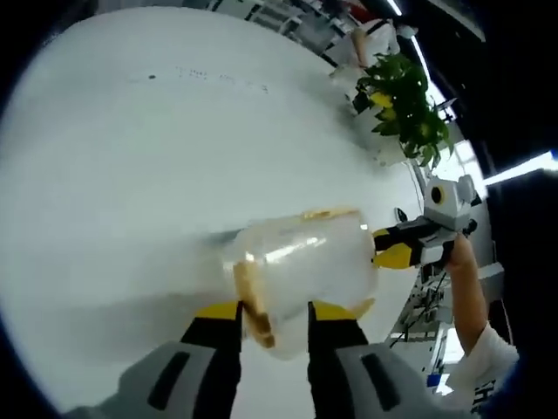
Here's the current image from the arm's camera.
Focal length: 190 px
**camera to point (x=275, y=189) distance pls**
241 millimeters

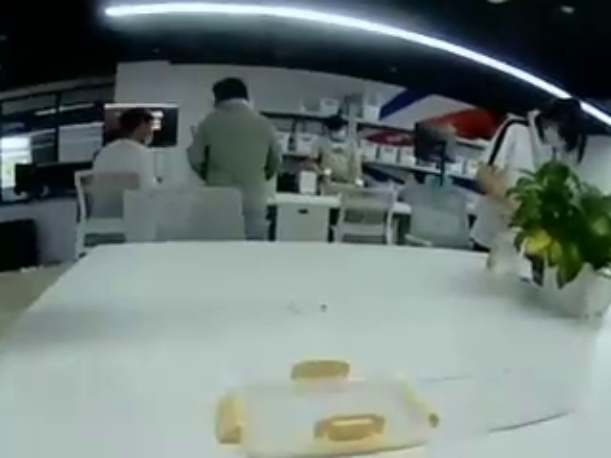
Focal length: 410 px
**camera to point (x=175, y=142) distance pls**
3554 millimeters

